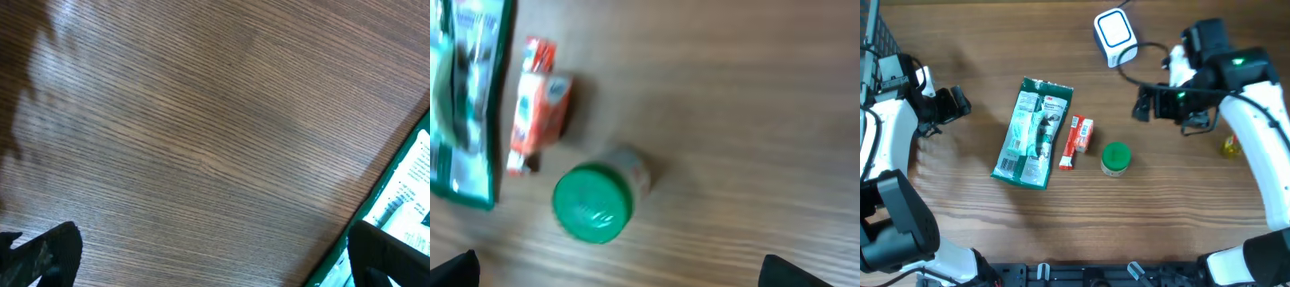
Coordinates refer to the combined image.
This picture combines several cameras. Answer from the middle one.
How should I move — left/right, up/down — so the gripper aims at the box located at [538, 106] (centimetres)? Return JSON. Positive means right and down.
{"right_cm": -7.3, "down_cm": -0.9}

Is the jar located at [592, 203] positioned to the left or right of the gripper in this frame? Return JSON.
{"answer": "left"}

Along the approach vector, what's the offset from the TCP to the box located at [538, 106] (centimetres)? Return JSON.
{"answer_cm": 18.1}

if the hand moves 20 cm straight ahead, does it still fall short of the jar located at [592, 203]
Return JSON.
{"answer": false}

